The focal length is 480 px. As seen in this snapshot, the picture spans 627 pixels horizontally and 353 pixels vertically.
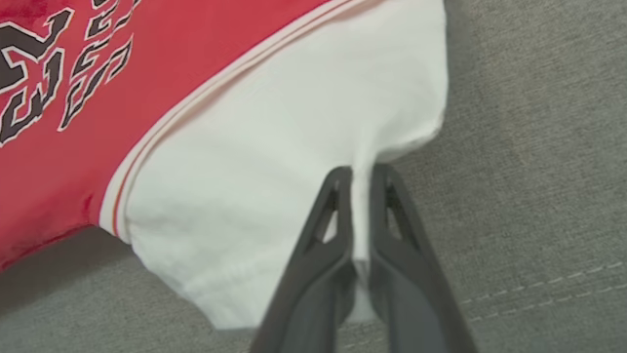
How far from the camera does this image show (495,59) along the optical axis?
17.4 centimetres

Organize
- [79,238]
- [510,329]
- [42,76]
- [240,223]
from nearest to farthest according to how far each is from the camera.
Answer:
[240,223]
[510,329]
[79,238]
[42,76]

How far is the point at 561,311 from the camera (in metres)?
0.16

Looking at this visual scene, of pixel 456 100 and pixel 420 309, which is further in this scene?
pixel 456 100

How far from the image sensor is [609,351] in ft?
0.52

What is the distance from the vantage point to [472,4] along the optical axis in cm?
18.3

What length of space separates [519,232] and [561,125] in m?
0.04

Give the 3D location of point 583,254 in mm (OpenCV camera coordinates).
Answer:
(90, 26, 156)

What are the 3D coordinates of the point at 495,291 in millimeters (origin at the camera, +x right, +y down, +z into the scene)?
(64, 40, 168)

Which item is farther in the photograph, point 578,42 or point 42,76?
point 42,76

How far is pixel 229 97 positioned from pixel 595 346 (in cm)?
15.1

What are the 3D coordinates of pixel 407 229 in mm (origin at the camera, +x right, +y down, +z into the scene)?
(17, 9, 85)

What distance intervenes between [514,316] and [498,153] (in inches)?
2.23

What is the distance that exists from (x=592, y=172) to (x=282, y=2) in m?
0.14

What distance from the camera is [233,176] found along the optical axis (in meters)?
0.15

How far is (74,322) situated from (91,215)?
0.286 feet

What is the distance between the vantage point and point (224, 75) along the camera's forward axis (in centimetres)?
17.6

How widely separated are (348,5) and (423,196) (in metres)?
0.07

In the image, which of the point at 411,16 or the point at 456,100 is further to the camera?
the point at 456,100

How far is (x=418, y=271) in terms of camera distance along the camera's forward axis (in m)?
0.07

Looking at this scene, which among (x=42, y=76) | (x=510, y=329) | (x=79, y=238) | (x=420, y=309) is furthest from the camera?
(x=42, y=76)

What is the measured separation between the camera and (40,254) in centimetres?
27.8

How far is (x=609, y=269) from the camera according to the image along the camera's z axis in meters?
0.15
